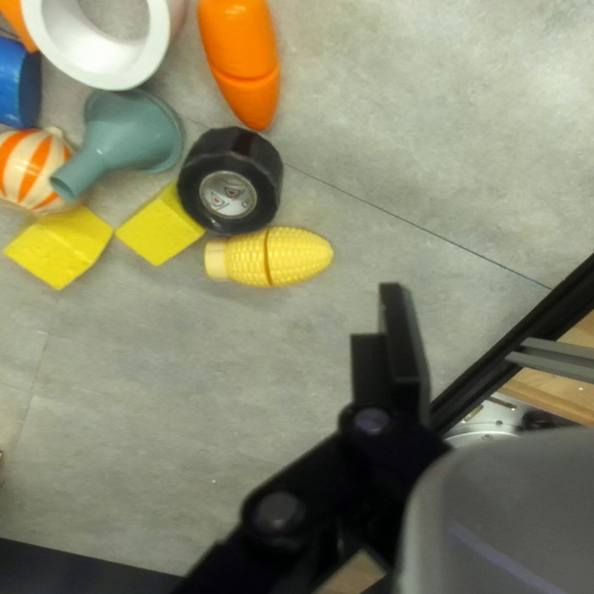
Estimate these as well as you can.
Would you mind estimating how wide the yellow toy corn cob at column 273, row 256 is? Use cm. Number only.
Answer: 3.7
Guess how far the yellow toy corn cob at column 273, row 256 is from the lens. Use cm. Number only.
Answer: 36.7
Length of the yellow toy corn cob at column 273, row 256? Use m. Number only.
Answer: 0.080
